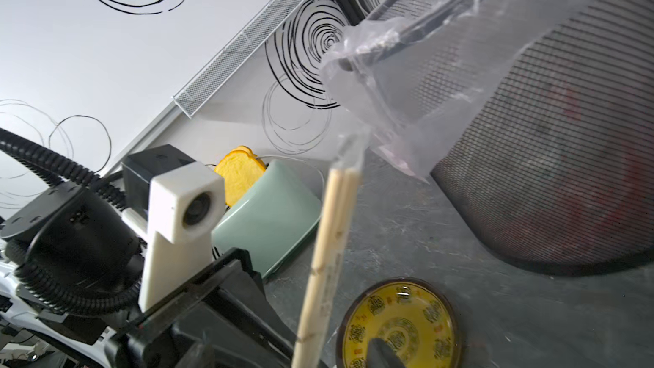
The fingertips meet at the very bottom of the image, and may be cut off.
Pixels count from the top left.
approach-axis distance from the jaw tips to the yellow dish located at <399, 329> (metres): 0.172
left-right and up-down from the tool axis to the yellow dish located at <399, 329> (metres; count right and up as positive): [0.131, -0.200]
